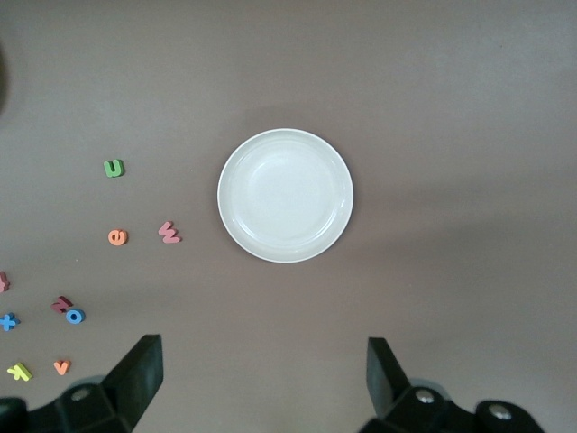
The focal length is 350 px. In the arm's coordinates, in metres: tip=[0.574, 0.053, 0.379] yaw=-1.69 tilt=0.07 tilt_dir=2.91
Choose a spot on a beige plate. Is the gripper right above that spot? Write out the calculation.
Beige plate: pixel (285, 195)
Where the gripper would land: (283, 210)
Error right in the image ≈ 0.004 m
Error up in the image ≈ 0.024 m
Image right, in the arm's axes = (cos(yaw), sin(yaw)) = (cos(-1.69), sin(-1.69)) = (-0.119, -0.993)
Image up, in the arm's axes = (-sin(yaw), cos(yaw)) = (0.993, -0.119)
Move = error right · image right + error up · image up = 0.004 · (-0.119, -0.993) + 0.024 · (0.993, -0.119) = (0.023, -0.007) m
Target = tip + move = (0.574, 0.053) + (0.023, -0.007) = (0.597, 0.046) m
Length of the move = √(0.023² + (-0.007)²) = 0.024 m
Lined up (within 0.02 m)? 0.024 ≥ 0.02, so no
